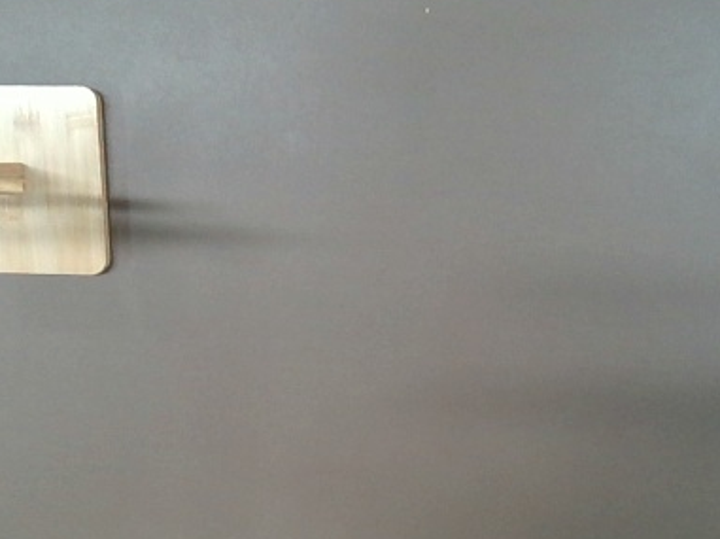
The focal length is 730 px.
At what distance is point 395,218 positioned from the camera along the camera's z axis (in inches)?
25.44

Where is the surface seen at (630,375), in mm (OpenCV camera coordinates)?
(244, 96, 662)

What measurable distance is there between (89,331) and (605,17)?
52.0 centimetres

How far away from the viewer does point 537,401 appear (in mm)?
668

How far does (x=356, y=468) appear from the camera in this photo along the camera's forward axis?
0.680 meters

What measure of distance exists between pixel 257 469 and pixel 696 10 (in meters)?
0.546

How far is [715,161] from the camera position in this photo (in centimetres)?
63.5

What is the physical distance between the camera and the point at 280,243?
65.1 centimetres

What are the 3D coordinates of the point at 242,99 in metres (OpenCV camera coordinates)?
(-0.099, -0.143, 0.634)

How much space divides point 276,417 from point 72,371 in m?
0.196

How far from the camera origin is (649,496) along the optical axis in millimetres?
679

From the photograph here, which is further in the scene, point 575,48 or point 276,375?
point 276,375

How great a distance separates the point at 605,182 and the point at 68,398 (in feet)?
1.715

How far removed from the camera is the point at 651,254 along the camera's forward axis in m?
0.647

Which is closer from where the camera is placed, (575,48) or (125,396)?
(575,48)

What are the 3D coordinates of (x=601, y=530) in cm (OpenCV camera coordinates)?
(23.2, 24.9, 68.5)

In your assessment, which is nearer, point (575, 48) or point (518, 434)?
point (575, 48)

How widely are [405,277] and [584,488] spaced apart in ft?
0.868

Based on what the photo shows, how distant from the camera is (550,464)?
2.219 ft

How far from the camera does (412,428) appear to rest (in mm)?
673

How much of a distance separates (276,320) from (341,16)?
0.862 feet
